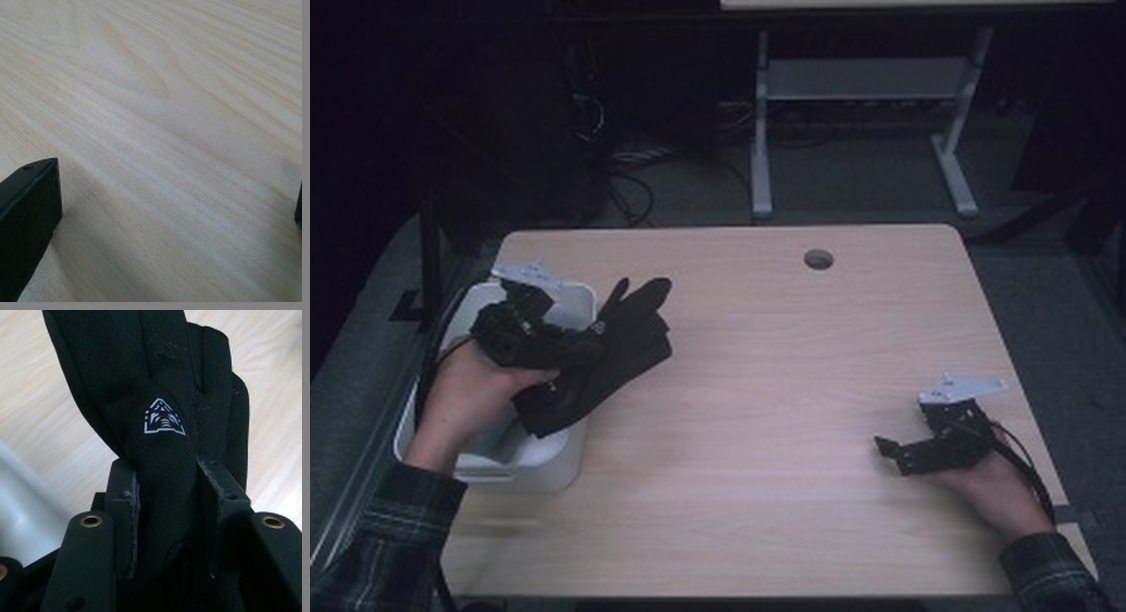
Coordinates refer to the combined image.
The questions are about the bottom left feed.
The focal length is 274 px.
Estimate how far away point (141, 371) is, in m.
0.11
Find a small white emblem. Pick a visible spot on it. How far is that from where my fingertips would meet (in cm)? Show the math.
Where the fingertips would meet: at (164, 479), depth ≈ 11.4 cm
Small white emblem: at (163, 418), depth ≈ 9.7 cm
Forward = object depth - fingertip depth = 9.7 - 11.4 = -1.7 cm
Right of the fingertips ≈ -0.1 cm
Down from the fingertips ≈ -2.2 cm
Total distance = sqrt(forward^2 + right^2 + down^2) = sqrt((-1.7)^2 + (-0.1)^2 + (-2.2)^2) = 2.8 cm
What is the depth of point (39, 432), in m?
0.28
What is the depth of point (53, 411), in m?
0.29
